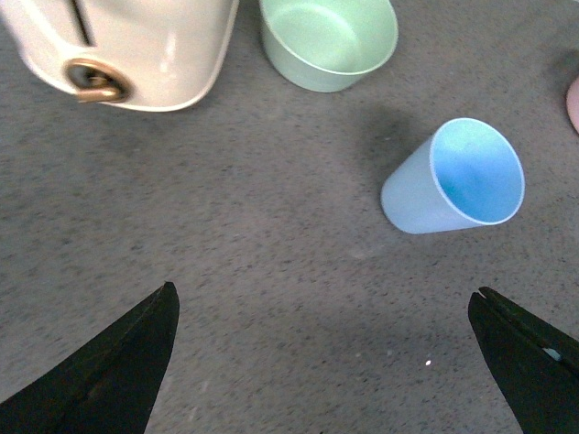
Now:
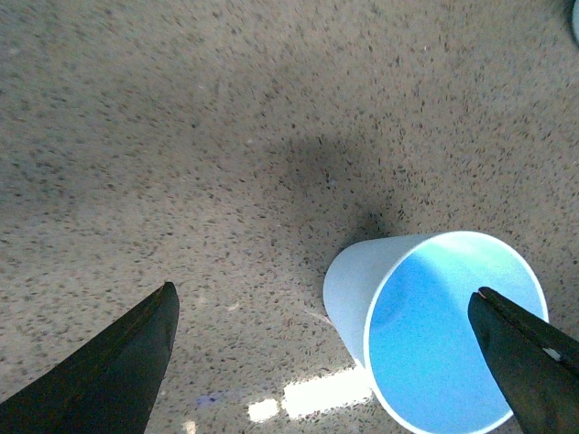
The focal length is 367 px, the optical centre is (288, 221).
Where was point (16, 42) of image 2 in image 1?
[388, 135]
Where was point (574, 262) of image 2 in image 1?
out of view
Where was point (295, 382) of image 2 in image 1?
hidden
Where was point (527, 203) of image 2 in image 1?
out of view
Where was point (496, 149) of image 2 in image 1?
out of view
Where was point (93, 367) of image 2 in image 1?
on the gripper
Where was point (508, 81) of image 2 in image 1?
out of view
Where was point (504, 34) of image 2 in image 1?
out of view
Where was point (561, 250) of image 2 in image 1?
out of view
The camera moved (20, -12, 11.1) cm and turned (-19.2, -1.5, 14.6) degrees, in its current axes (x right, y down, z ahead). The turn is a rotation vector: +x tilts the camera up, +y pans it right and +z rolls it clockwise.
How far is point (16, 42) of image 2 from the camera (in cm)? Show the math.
In image 1: (388, 135)
Lens distortion: small
Without the rotation = (388, 135) rotated by (19.2, 1.5, -14.6) degrees = (369, -42)
Shift in x = 369 - 16 = 353 px
Pixels from centre = 369 - 288 = 81 px
Depth = (focal length * move right - pixels from centre * move ahead) / shift = (367 * 20 - 81 * 11.1) / 353 = (7340 - 899.1) / 353 = 6440.9 / 353 = 18.2 cm
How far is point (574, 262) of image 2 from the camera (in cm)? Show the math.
In image 1: out of view, so can't triangulate
Estimated depth: about 24.2 cm
